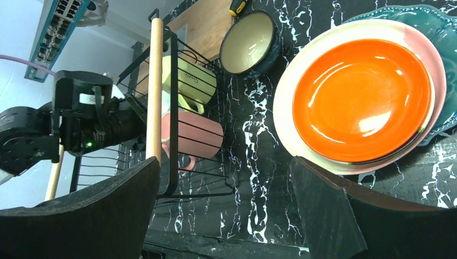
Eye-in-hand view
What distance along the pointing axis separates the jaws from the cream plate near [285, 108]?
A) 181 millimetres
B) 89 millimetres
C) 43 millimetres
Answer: A)
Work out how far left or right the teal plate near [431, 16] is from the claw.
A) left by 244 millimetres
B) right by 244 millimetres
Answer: B)
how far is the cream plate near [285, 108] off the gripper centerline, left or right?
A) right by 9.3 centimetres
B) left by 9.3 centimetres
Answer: A)
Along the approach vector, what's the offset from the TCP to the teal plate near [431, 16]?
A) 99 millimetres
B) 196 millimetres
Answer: B)
